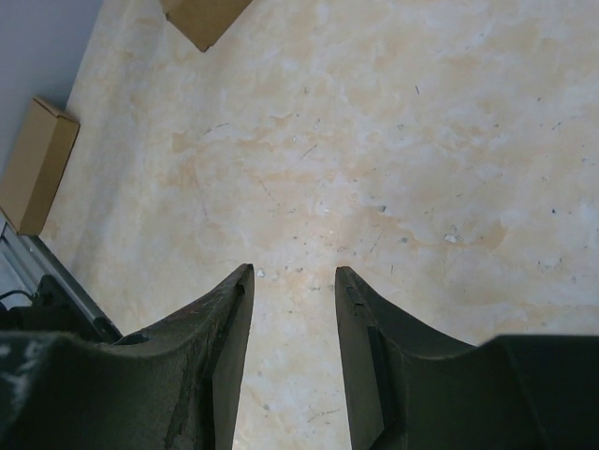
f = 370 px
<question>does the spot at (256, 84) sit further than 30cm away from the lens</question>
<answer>yep</answer>
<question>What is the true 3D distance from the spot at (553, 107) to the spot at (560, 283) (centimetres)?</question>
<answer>11.3cm</answer>
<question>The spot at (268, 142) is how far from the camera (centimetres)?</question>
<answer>36.1cm</answer>
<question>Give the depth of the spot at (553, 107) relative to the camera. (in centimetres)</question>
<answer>23.4cm</answer>
